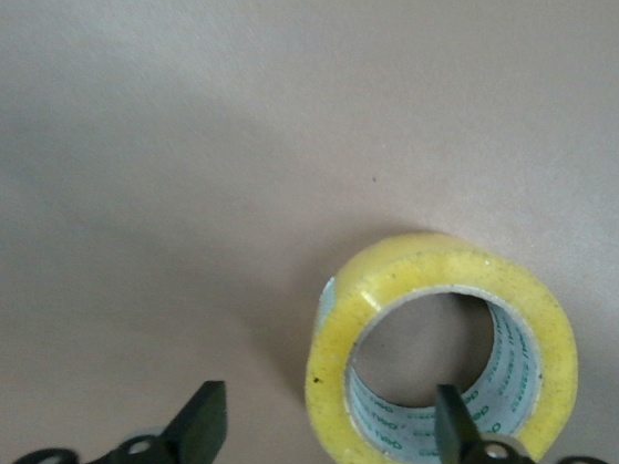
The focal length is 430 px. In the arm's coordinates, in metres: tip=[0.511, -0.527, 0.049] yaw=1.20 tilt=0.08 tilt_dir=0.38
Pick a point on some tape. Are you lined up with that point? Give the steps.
Tape: at (380, 440)
Spot straight below the gripper: (330, 413)
Error right in the image ≈ 0.020 m
Error up in the image ≈ -0.017 m
Image right, in the arm's axes = (cos(yaw), sin(yaw)) = (cos(1.20), sin(1.20)) = (0.362, 0.932)
Image up, in the arm's axes = (-sin(yaw), cos(yaw)) = (-0.932, 0.362)
Move = error right × image right + error up × image up = 0.020 × (0.362, 0.932) + (-0.017) × (-0.932, 0.362) = (0.023, 0.012) m
Target = tip + move = (0.511, -0.527) + (0.023, 0.012) = (0.534, -0.515) m
Length of the move = √(0.023² + 0.012²) = 0.026 m
Lined up (within 0.02 m)? 0.026 ≥ 0.02, so no
